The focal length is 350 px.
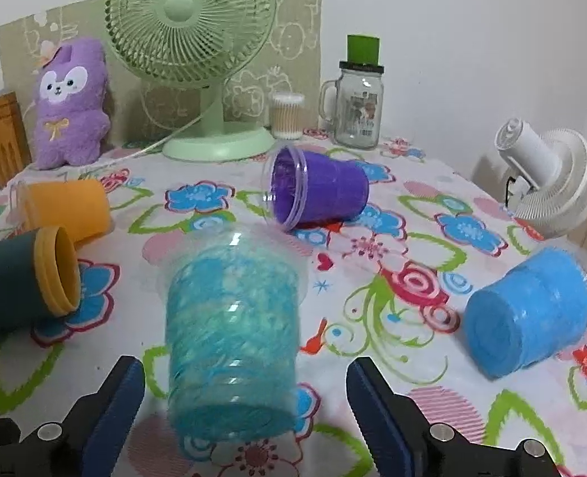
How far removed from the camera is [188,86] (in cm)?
40.4

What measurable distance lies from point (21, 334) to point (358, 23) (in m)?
0.71

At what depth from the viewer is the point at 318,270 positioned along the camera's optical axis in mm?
258

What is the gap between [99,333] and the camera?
185 mm

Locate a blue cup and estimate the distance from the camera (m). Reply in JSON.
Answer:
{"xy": [534, 312], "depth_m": 0.153}

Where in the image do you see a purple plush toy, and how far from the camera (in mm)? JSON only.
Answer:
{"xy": [71, 104], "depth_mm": 424}

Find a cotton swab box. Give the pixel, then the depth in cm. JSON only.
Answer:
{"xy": [285, 115], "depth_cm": 55.7}

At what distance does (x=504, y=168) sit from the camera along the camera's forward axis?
0.84m

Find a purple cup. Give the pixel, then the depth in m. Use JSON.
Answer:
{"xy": [318, 188], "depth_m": 0.277}

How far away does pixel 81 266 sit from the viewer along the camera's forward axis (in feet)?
0.80

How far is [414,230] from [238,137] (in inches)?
11.76

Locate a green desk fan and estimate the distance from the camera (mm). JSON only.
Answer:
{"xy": [192, 40], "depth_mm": 343}

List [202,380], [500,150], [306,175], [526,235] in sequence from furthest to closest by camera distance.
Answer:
[500,150] → [526,235] → [306,175] → [202,380]

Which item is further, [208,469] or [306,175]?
[306,175]

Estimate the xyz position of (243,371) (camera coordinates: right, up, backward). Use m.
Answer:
(-0.015, -0.042, -0.102)

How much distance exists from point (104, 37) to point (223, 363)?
0.44 m

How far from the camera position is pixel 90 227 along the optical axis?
10.38 inches

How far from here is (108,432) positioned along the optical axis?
2.77 inches

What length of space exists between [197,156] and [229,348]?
15.88 inches

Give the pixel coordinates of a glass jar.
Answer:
(357,104)

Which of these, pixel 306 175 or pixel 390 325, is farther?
pixel 306 175

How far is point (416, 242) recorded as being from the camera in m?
0.30

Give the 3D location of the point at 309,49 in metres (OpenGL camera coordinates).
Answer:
(0.040, 0.355, -0.581)
